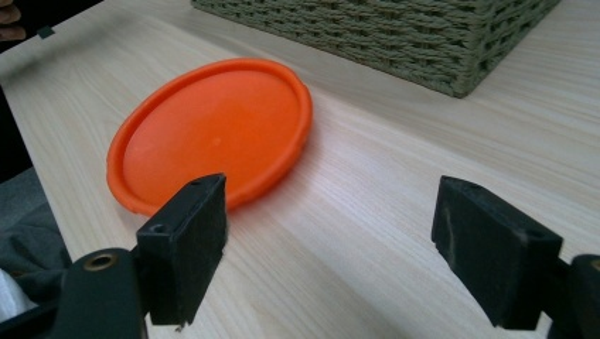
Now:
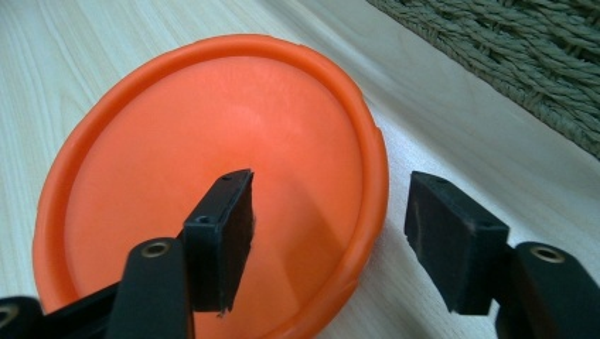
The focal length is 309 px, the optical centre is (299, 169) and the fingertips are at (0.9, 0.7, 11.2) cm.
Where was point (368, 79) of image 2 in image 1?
[303, 77]
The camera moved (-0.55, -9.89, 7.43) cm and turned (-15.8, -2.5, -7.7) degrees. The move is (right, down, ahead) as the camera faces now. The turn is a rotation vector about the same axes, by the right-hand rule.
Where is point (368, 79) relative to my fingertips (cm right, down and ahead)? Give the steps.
In image 1: (303, 77)
Lens distortion: small
With the camera's turn undone = (303, 77) rotated by (15.8, 2.5, 7.7) degrees = (338, -24)
Shift in y = -24 - 79 = -103 px
Pixels from centre = -24 - 169 = -193 px
Depth = (focal length * move down - pixels from centre * move ahead) / shift = (309 * (-9.89) - (-193) * 7.43) / (-103) = (-3056.01 - (-1433.99)) / (-103) = -1622.02 / (-103) = 15.7 cm
Right of the camera = (x - centre x) * depth / focal length = (368 - 299) * 15.7 / 309 = 3.5 cm
Down from the camera = (y - centre y) * depth / focal length = (79 - 169) * 15.7 / 309 = -4.6 cm
From the fingertips = (right, down, depth) - fingertips = (3.5, -4.6, 15.7) - (0.9, 0.7, 11.2) = (2.6, -5.3, 4.5) cm
Would closing now pinch that exact spot? no
